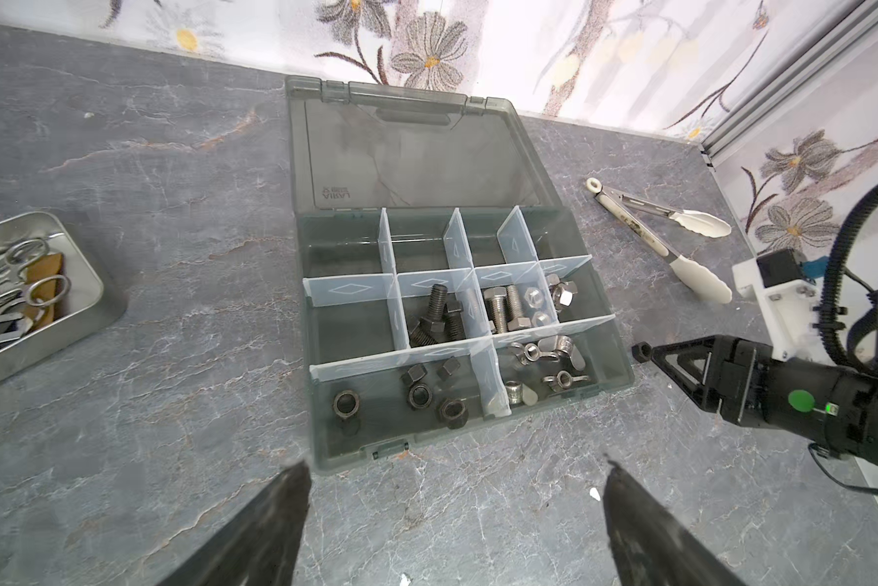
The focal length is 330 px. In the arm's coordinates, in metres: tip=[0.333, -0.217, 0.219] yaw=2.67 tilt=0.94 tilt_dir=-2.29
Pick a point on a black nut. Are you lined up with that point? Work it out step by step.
Black nut: at (453, 412)
Where the gripper would land, going straight down: (373, 467)
Error right in the image ≈ 0.063 m
Error up in the image ≈ 0.040 m
Image right, in the arm's axes = (cos(yaw), sin(yaw)) = (cos(2.67), sin(2.67)) = (-0.891, 0.454)
Image up, in the arm's axes = (-sin(yaw), cos(yaw)) = (-0.454, -0.891)
Move = error right × image right + error up × image up = 0.063 × (-0.891, 0.454) + 0.040 × (-0.454, -0.891) = (-0.074, -0.007) m
New position = tip + move = (0.333, -0.217) + (-0.074, -0.007) = (0.259, -0.224) m
Distance to move = √((-0.074)² + (-0.007)²) = 0.074 m
Lined up (within 0.02 m)? 0.074 ≥ 0.02, so no
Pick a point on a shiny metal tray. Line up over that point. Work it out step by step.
Shiny metal tray: at (92, 305)
Where the gripper would land, going straight down: (373, 467)
Error right in the image ≈ -0.208 m
Error up in the image ≈ 0.099 m
Image right, in the arm's axes = (cos(yaw), sin(yaw)) = (cos(2.67), sin(2.67)) = (-0.891, 0.454)
Image up, in the arm's axes = (-sin(yaw), cos(yaw)) = (-0.454, -0.891)
Move = error right × image right + error up × image up = -0.208 × (-0.891, 0.454) + 0.099 × (-0.454, -0.891) = (0.140, -0.183) m
New position = tip + move = (0.333, -0.217) + (0.140, -0.183) = (0.473, -0.400) m
Distance to move = √(0.140² + (-0.183)²) = 0.230 m
Lined up already (within 0.02 m)? 0.230 ≥ 0.02, so no
